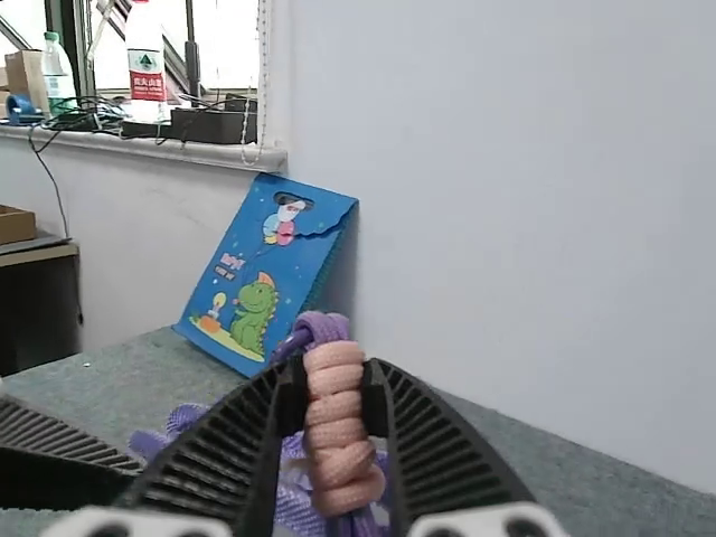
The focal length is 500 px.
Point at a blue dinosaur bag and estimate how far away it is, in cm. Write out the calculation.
Position in the image: (264, 274)
Edge pixels: (218, 358), (314, 187)
Size in the image = sqrt((314 - 218)^2 + (358 - 187)^2) = 196 px
True size ≈ 26.2 cm
Distance from the camera = focal length * true size / size in the image = 500 * 26.2 / 196 = 66.8 cm
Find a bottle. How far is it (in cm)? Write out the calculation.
Position in the image: (142, 34)
Edge pixels: (129, 62), (163, 60)
Size in the image = sqrt((163 - 129)^2 + (62 - 60)^2) = 34 px
True size ≈ 6.4 cm
Distance from the camera = focal length * true size / size in the image = 500 * 6.4 / 34 = 94.1 cm
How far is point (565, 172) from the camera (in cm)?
49.7
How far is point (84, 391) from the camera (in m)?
0.589
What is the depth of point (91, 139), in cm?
104.7
